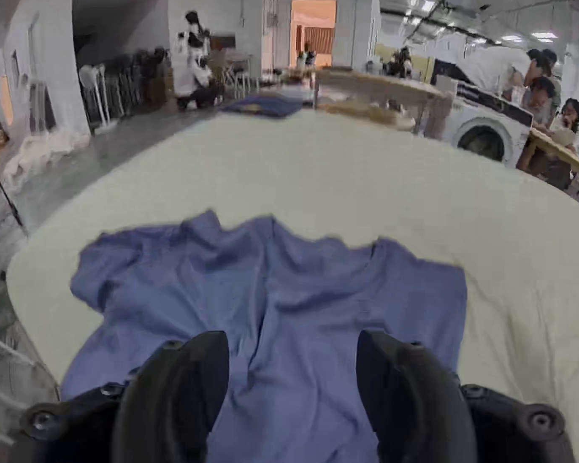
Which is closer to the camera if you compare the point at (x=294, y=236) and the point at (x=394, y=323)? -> The point at (x=394, y=323)
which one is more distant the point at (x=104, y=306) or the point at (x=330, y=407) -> The point at (x=104, y=306)
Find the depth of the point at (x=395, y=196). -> 44.7 cm
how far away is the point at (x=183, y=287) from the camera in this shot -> 25.2 cm
